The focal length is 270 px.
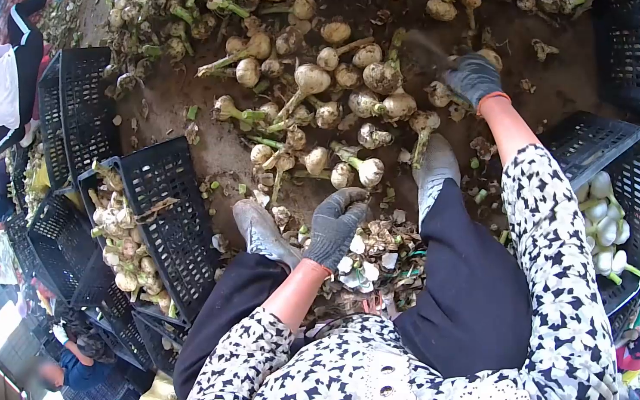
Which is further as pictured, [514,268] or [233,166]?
[233,166]

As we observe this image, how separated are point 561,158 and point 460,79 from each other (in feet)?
0.783

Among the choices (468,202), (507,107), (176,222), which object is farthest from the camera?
(176,222)

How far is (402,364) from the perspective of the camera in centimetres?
19.2

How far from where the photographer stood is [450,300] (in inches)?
7.93

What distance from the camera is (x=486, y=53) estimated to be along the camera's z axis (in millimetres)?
350

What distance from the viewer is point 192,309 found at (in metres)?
0.590

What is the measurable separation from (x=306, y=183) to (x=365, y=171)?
0.153 m

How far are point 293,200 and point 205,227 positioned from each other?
0.940 ft

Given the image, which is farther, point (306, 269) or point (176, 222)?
point (176, 222)

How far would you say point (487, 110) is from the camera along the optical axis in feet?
0.953

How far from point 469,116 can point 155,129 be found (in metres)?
0.832

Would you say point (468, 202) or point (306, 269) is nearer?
point (306, 269)

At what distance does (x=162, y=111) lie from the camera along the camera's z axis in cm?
63.0

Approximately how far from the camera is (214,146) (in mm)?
621

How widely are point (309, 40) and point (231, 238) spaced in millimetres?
547

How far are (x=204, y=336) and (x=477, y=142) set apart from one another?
0.655 meters

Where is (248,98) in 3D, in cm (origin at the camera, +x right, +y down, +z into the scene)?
(-16.5, -22.8, 55.3)

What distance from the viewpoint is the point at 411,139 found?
1.612 ft

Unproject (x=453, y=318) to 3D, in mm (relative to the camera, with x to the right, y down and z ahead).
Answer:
(109, 99, 183)

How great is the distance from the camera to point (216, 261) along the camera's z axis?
0.717 metres

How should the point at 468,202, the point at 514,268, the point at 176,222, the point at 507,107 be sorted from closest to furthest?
the point at 514,268 → the point at 507,107 → the point at 468,202 → the point at 176,222

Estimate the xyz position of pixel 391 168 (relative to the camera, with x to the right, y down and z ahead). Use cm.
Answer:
(14.5, -6.4, 52.7)
